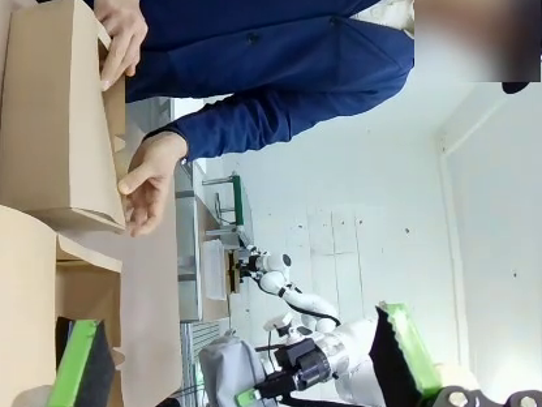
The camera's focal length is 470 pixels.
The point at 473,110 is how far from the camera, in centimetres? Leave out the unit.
373.7

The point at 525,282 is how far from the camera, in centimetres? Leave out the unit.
307.6

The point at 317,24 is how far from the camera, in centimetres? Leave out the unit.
74.6

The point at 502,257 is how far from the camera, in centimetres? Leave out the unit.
339.6

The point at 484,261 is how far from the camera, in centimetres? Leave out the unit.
366.7

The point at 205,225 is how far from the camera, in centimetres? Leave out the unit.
238.3

